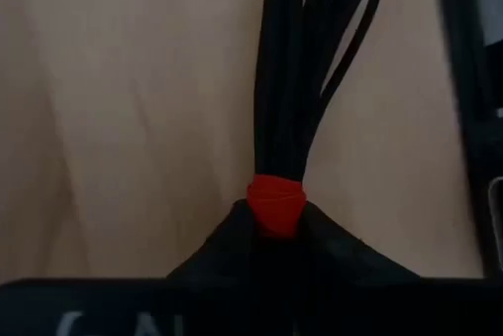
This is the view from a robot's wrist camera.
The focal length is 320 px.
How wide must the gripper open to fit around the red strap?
roughly 16 millimetres
